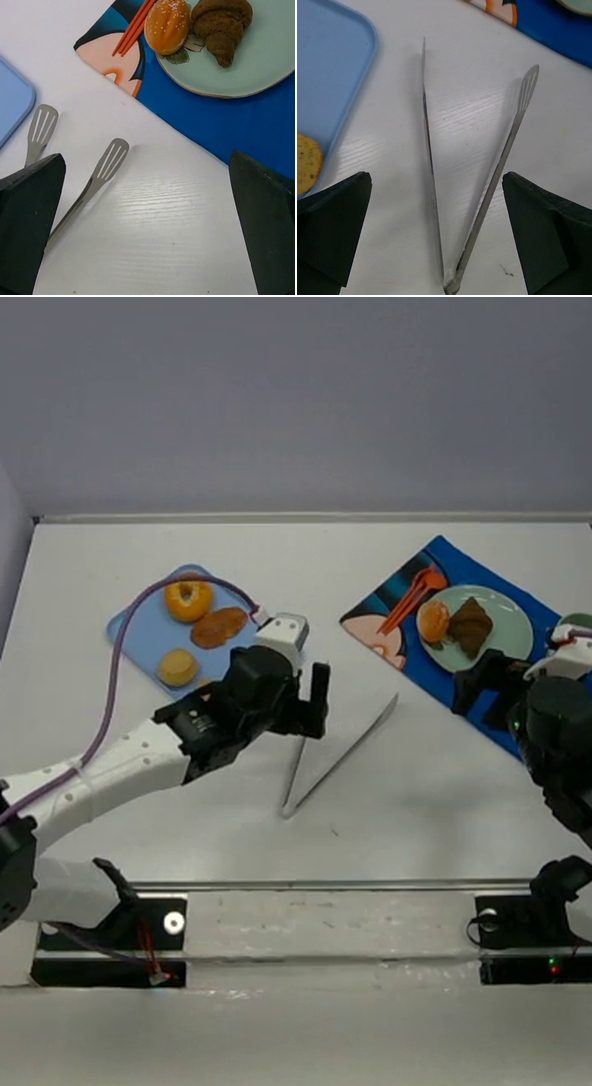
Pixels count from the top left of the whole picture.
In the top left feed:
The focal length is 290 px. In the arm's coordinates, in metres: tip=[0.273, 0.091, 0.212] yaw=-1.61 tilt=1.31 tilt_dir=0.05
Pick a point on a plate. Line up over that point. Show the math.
Plate: at (279, 26)
Spot straight below the gripper: (210, 206)
Offset right in the picture ≈ 0.104 m
Offset up in the picture ≈ 0.198 m
Picture right, in the arm's axes = (cos(yaw), sin(yaw)) = (cos(-1.61), sin(-1.61)) = (-0.039, -0.999)
Picture up, in the arm's axes = (-sin(yaw), cos(yaw)) = (0.999, -0.039)
Move = offset right × picture right + offset up × picture up = 0.104 × (-0.039, -0.999) + 0.198 × (0.999, -0.039) = (0.194, -0.112) m
Target = tip + move = (0.273, 0.091) + (0.194, -0.112) = (0.467, -0.021) m
Length of the move = √(0.194² + (-0.112)²) = 0.224 m
Lined up to begin with (within 0.02 m)? 0.224 ≥ 0.02, so no
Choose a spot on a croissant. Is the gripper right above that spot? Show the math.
Croissant: at (220, 16)
Spot straight below the gripper: (210, 206)
Offset right in the picture ≈ 0.040 m
Offset up in the picture ≈ 0.200 m
Picture right, in the arm's axes = (cos(yaw), sin(yaw)) = (cos(-1.61), sin(-1.61)) = (-0.039, -0.999)
Picture up, in the arm's axes = (-sin(yaw), cos(yaw)) = (0.999, -0.039)
Move = offset right × picture right + offset up × picture up = 0.040 × (-0.039, -0.999) + 0.200 × (0.999, -0.039) = (0.198, -0.048) m
Target = tip + move = (0.273, 0.091) + (0.198, -0.048) = (0.471, 0.043) m
Length of the move = √(0.198² + (-0.048)²) = 0.204 m
Lined up (within 0.02 m)? 0.204 ≥ 0.02, so no
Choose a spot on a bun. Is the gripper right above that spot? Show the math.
Bun: at (168, 22)
Spot straight below the gripper: (210, 206)
Offset right in the picture ≈ -0.019 m
Offset up in the picture ≈ 0.202 m
Picture right, in the arm's axes = (cos(yaw), sin(yaw)) = (cos(-1.61), sin(-1.61)) = (-0.039, -0.999)
Picture up, in the arm's axes = (-sin(yaw), cos(yaw)) = (0.999, -0.039)
Move = offset right × picture right + offset up × picture up = -0.019 × (-0.039, -0.999) + 0.202 × (0.999, -0.039) = (0.203, 0.011) m
Target = tip + move = (0.273, 0.091) + (0.203, 0.011) = (0.476, 0.102) m
Length of the move = √(0.203² + 0.011²) = 0.203 m
Lined up (within 0.02 m)? 0.203 ≥ 0.02, so no
